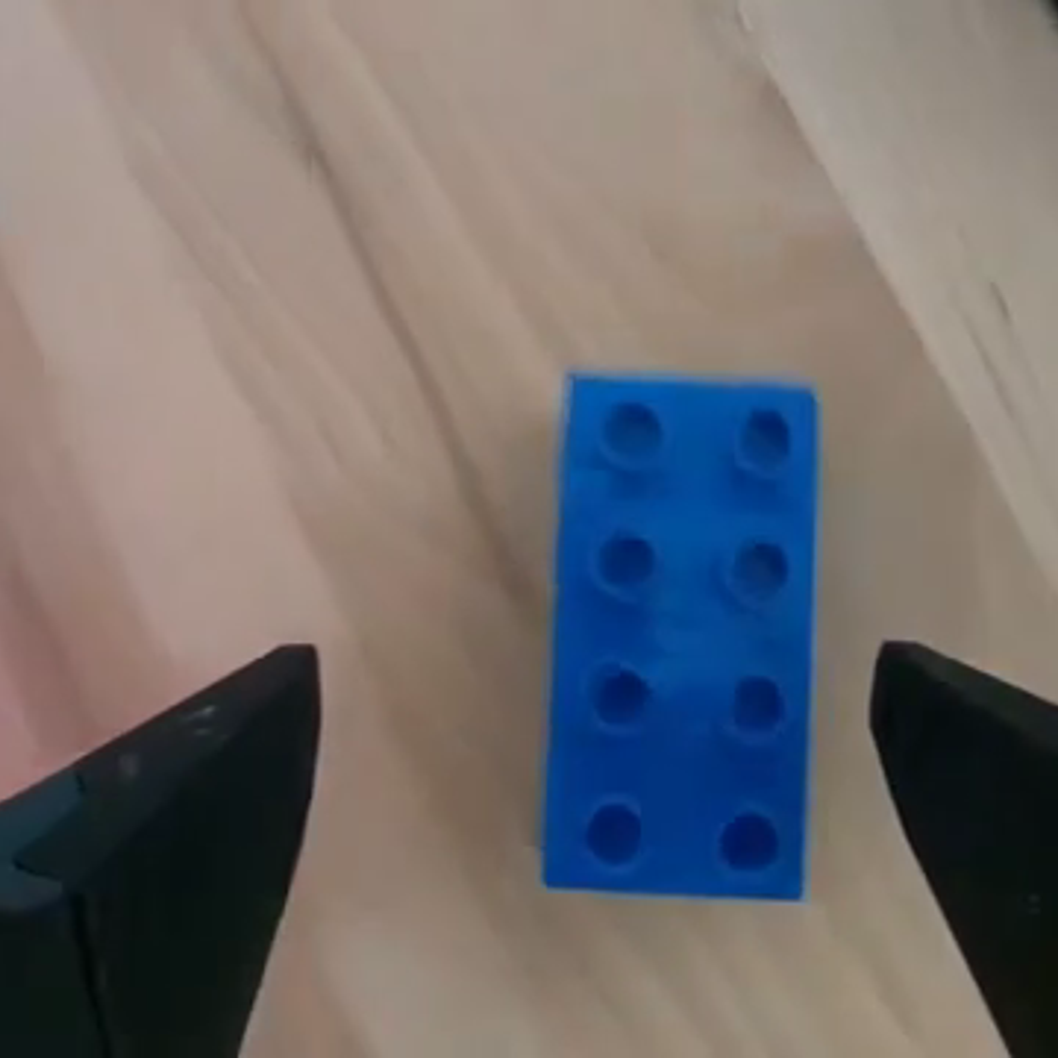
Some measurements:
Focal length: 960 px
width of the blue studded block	3.1 centimeters.
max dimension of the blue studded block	6.2 centimeters.
